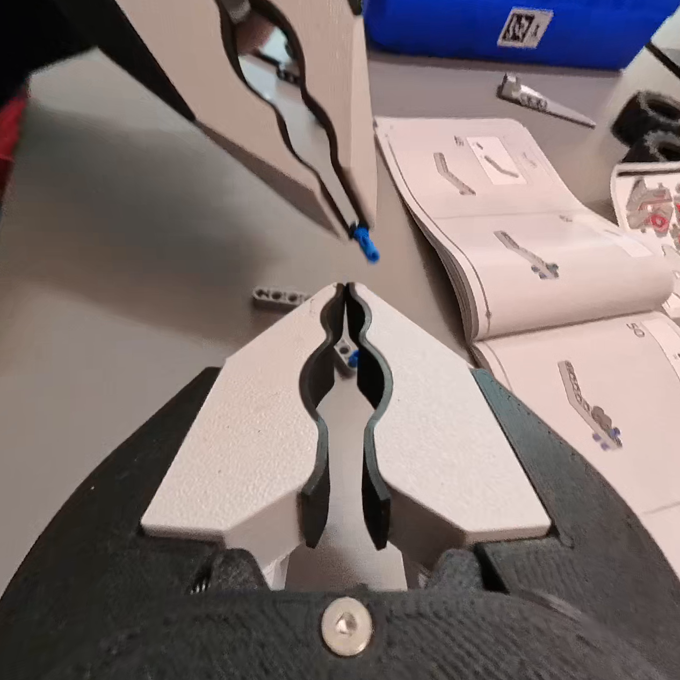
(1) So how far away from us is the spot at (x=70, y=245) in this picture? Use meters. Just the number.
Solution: 0.217
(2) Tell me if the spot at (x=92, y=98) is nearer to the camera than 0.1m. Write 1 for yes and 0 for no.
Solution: 0
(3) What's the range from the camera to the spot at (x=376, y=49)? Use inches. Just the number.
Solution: 14.5
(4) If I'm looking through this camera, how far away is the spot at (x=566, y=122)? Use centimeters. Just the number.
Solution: 35.4
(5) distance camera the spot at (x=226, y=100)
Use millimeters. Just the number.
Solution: 133
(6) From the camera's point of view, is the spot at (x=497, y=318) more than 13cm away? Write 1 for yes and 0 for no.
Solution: 1
